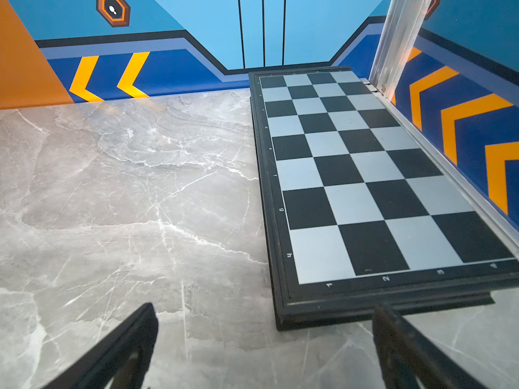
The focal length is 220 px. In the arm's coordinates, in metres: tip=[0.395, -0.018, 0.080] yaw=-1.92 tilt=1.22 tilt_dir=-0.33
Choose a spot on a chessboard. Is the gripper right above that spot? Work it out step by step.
Chessboard: at (377, 232)
Where the gripper would land: (267, 347)
Gap right in the image: about 0.079 m
Gap up in the image: about 0.058 m
Image right, in the arm's axes = (cos(yaw), sin(yaw)) = (cos(-1.92), sin(-1.92)) = (-0.342, -0.940)
Image up, in the arm's axes = (-sin(yaw), cos(yaw)) = (0.940, -0.342)
Move = gap right * image right + gap up * image up = 0.079 * (-0.342, -0.940) + 0.058 * (0.940, -0.342) = (0.028, -0.094) m
Goal = tip + move = (0.395, -0.018) + (0.028, -0.094) = (0.423, -0.112) m
Length of the move = sqrt(0.028^2 + (-0.094)^2) = 0.098 m
Lined up (within 0.02 m)? 0.098 >= 0.02, so no
